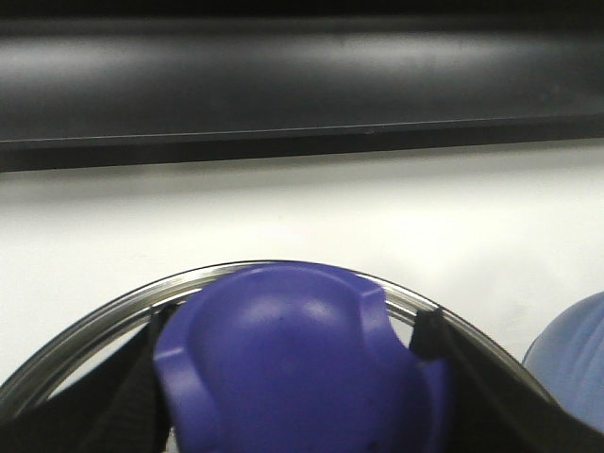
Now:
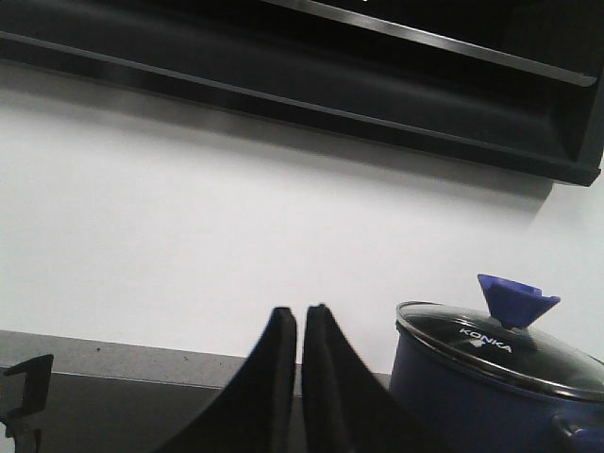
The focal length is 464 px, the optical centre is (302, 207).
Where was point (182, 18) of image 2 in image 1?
[53, 35]
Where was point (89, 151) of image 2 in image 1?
[0, 240]
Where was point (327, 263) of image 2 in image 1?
hidden
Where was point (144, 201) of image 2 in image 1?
[95, 281]
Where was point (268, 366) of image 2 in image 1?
on the gripper
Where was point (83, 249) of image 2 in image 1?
hidden
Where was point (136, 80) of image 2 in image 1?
[11, 164]
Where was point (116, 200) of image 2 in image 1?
[59, 288]
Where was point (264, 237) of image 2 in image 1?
hidden
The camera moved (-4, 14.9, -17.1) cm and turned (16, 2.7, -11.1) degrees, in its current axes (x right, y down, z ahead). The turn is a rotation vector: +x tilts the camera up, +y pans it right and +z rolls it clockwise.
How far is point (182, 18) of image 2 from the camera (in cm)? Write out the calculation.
Same point in image 1: (53, 35)
Lens distortion: small
Without the rotation = (53, 35) rotated by (-16, -2.7, 11.1) degrees = (68, 125)
Shift in x = 68 - 182 = -114 px
Pixels from centre = 68 - 302 = -234 px
Depth = (focal length * move right - pixels from centre * move ahead) / shift = (464 * (-4) - (-234) * (-17.1)) / (-114) = (-1856 - 4001.4) / (-114) = -5857.4 / (-114) = 51.4 cm
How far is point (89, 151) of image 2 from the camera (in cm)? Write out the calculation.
Same point in image 1: (0, 240)
Lens distortion: small
Without the rotation = (0, 240) rotated by (-16, -2.7, 11.1) degrees = (-60, 311)
Shift in y = 311 - 151 = 160 px
Pixels from centre = 311 - 207 = 104 px
Depth = (focal length * move down - pixels from centre * move ahead) / shift = (464 * 14.9 - 104 * (-17.1)) / 160 = (6913.6 - (-1778.4)) / 160 = 8692 / 160 = 54.3 cm
